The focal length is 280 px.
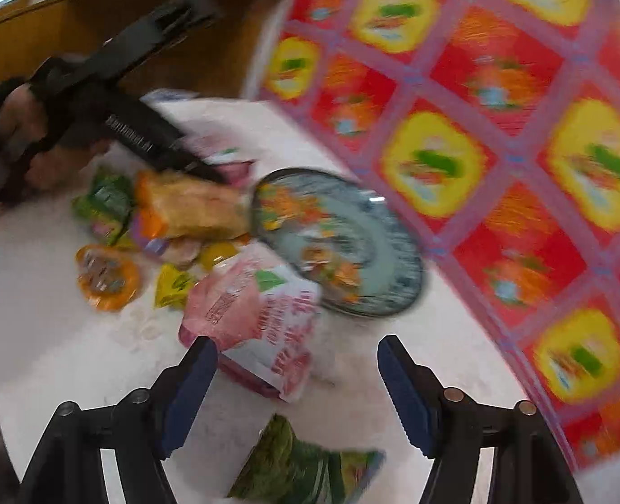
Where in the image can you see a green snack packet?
[309,478]

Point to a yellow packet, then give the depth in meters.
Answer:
(173,287), 0.143 meters

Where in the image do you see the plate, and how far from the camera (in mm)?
(390, 253), 266 mm

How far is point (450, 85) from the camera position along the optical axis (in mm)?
233

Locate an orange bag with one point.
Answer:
[191, 208]

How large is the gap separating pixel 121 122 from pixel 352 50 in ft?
1.039

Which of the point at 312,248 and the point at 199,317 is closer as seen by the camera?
the point at 199,317

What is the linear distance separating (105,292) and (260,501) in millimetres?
142

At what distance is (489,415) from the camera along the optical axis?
0.199ft

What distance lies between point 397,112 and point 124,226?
0.308 metres

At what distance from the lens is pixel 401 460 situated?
0.445 feet

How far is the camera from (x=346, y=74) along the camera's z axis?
0.325 m

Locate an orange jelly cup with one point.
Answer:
(106, 276)

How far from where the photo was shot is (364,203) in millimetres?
301

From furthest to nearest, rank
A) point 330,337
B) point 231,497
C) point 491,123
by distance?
point 491,123, point 330,337, point 231,497

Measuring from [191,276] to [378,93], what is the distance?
1.004 ft

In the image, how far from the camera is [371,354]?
0.186 m

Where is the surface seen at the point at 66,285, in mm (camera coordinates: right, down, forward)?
(-155, 19, 125)

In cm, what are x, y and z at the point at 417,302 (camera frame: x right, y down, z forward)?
(10.0, 4.6, 24.1)

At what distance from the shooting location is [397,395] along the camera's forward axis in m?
0.085

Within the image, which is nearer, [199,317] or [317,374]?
[199,317]

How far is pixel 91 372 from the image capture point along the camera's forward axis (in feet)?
0.343
